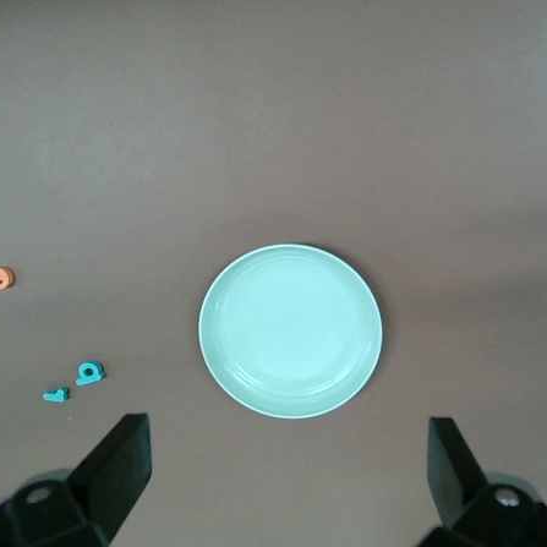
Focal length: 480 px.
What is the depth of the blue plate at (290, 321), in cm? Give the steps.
True size ≈ 19.8 cm
Opposite edges: (198, 331), (381, 331)
Size in pixels = 381 − 198 = 183 px
Distance from the camera = focal length × true size ÷ size in pixels = 480 × 19.8 ÷ 183 = 51.9 cm
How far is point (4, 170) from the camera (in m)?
0.515
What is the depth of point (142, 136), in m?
0.501
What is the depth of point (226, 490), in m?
0.581
